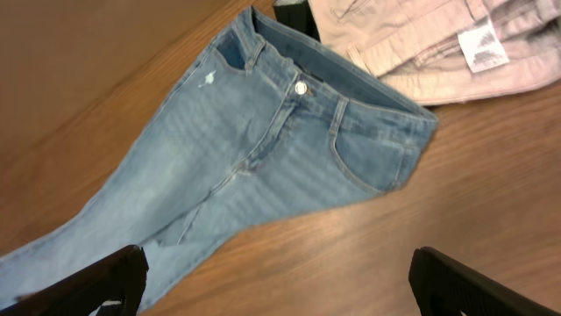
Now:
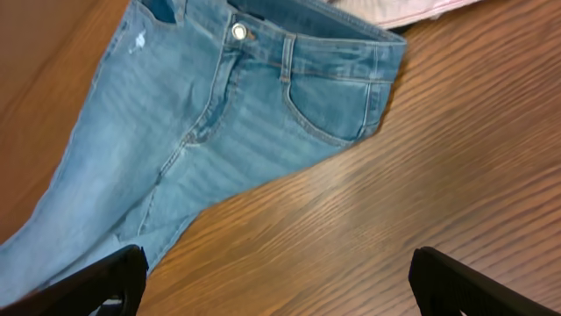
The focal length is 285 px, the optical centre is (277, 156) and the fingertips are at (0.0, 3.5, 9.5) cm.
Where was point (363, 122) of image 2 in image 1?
[395, 177]
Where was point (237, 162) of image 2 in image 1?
[281, 193]
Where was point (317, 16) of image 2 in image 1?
[368, 87]
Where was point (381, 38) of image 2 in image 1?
[418, 112]
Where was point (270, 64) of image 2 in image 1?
[322, 117]
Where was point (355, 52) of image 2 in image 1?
[396, 120]
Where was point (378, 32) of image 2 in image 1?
[416, 107]
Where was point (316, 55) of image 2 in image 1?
[362, 118]
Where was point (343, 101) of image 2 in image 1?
[380, 157]
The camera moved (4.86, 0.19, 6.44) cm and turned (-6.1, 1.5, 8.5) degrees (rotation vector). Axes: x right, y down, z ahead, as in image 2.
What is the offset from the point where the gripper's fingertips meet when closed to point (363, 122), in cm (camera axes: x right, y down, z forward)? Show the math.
Match in image 1: (395, 177)
Lens distortion: small
Without the rotation = (395, 177) rotated by (6.1, -1.5, -8.5) degrees = (386, 130)
Shift in x = 386 - 363 = 23 px
Pixels from centre = 386 - 277 = 109 px
Depth = (focal length * move right - pixels from centre * move ahead) / shift = (285 * 4.86 - 109 * 6.44) / 23 = (1385.1 - 701.96) / 23 = 683.14 / 23 = 29.7 cm
Right of the camera = (x - centre x) * depth / focal length = (363 - 277) * 29.7 / 285 = 9.0 cm
Down from the camera = (y - centre y) * depth / focal length = (122 - 156) * 29.7 / 285 = -3.5 cm
Offset = (right, down, depth) - fingertips = (9.0, -3.5, 29.7) - (0.0, 3.5, 9.5) = (9.0, -7.0, 20.2) cm
Would closing now pinch that exact spot? no
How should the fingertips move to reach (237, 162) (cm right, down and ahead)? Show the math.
Match in image 1: (281, 193)
Lens distortion: small
Without the rotation = (281, 193) rotated by (6.1, -1.5, -8.5) degrees = (277, 162)
Shift in x = 277 - 237 = 40 px
Pixels from centre = 277 - 277 = 0 px
Depth = (focal length * move right - pixels from centre * move ahead) / shift = (285 * 4.86 - 0 * 6.44) / 40 = (1385.1 - 0) / 40 = 1385.1 / 40 = 34.6 cm
Right of the camera = (x - centre x) * depth / focal length = (237 - 277) * 34.6 / 285 = -4.9 cm
Down from the camera = (y - centre y) * depth / focal length = (162 - 156) * 34.6 / 285 = 0.7 cm
Offset = (right, down, depth) - fingertips = (-4.9, 0.7, 34.6) - (0.0, 3.5, 9.5) = (-4.9, -2.8, 25.1) cm
Would closing now pinch that exact spot? no
